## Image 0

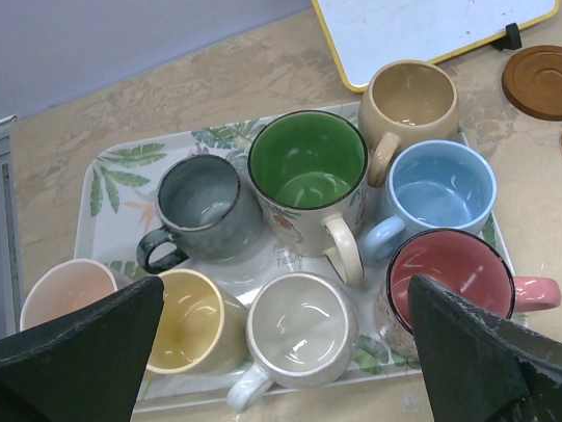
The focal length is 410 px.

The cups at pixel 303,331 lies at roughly 38.2 centimetres from the camera.
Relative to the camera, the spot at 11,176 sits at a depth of 55.5 centimetres.
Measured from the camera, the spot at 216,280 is 42.6 centimetres away.
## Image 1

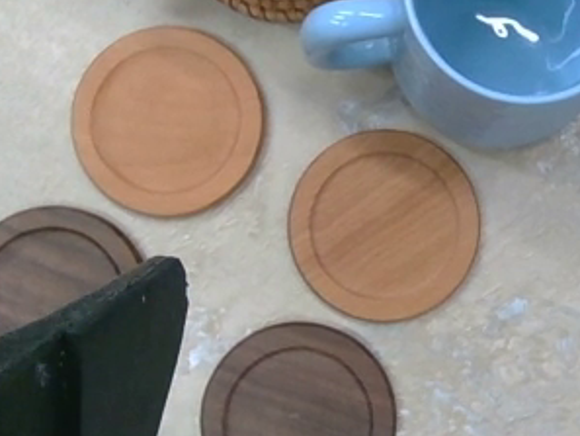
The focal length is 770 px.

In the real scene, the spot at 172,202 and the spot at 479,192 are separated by 14.4 centimetres, point to point.
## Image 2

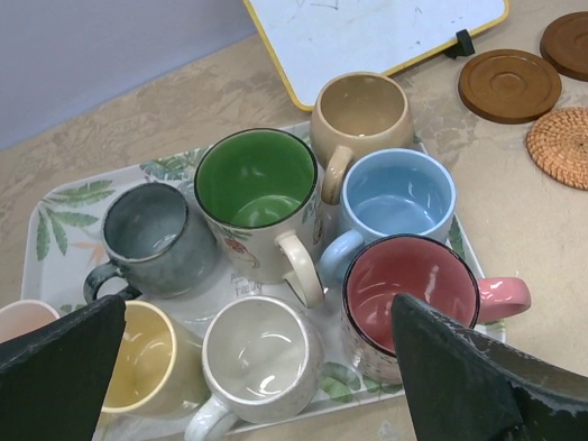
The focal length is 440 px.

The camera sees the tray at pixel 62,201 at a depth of 50.8 centimetres.
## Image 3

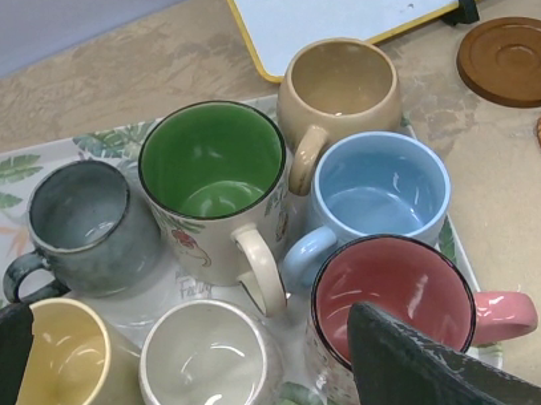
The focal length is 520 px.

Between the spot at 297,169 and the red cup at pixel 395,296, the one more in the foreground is the red cup at pixel 395,296.
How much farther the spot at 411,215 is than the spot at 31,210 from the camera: 6.5 centimetres.
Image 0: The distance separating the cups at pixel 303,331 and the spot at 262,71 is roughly 35.3 centimetres.
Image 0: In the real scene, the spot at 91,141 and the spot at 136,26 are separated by 16.6 centimetres, point to point.
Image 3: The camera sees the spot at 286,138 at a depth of 43.9 centimetres.
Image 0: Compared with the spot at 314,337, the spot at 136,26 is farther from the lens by 17.6 centimetres.
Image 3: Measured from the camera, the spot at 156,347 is 32.2 centimetres away.
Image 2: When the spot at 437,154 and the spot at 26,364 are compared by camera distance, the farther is the spot at 437,154.
